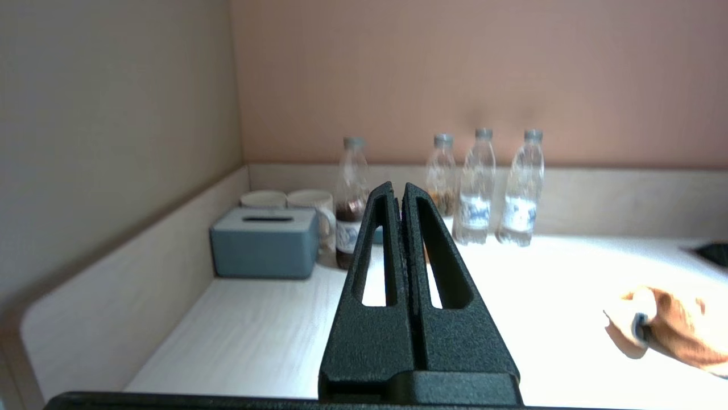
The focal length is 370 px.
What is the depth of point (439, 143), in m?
0.619
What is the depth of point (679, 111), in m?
0.724
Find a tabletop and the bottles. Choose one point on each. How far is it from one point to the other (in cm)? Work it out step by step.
Tabletop: pixel (267, 336), depth: about 48.9 cm
Bottles: pixel (484, 187), depth: about 72.1 cm
Offset across the image: about 41.9 cm
Depth offset = 72.1 - 48.9 = 23.2 cm
Straight-line distance = sqrt(offset across the image^2 + depth offset^2) = sqrt(41.9^2 + 23.2^2) = 47.9 cm
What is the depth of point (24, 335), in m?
0.284
